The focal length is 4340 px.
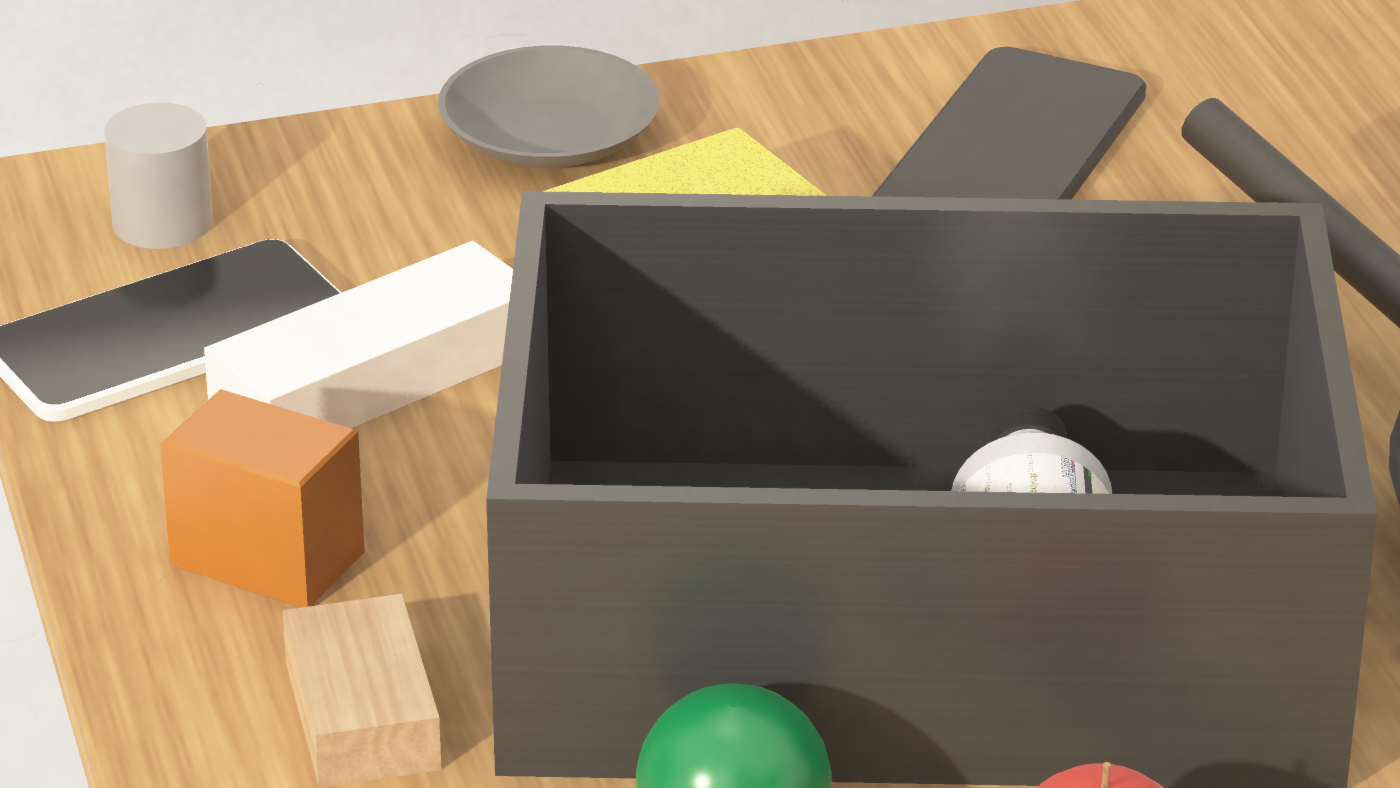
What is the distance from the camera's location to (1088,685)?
1.503 meters

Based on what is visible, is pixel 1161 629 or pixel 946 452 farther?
pixel 946 452

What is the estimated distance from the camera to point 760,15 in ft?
7.107

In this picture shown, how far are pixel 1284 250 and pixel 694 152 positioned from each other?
0.962ft

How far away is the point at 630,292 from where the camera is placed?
64.75 inches

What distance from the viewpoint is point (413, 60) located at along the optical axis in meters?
2.123

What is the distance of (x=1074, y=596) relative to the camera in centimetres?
148.2

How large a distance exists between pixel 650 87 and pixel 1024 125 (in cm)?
16.4

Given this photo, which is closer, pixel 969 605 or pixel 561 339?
pixel 969 605

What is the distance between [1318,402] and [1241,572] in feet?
0.337

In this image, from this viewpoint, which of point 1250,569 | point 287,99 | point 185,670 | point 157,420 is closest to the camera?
point 1250,569

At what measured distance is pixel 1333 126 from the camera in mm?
1909

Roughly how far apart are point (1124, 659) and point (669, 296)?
25.2 centimetres

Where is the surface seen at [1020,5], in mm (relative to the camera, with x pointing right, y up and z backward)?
(163, 198, -2208)

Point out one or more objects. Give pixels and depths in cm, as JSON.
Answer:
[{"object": "bowl", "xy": [548, 105], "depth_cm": 191.5}, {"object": "cylinder", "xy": [159, 175], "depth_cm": 180.3}]

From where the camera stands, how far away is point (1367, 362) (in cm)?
175.3

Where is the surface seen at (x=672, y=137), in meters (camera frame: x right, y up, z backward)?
(-0.012, 0.112, -1.900)

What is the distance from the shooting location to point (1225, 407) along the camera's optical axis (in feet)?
5.469
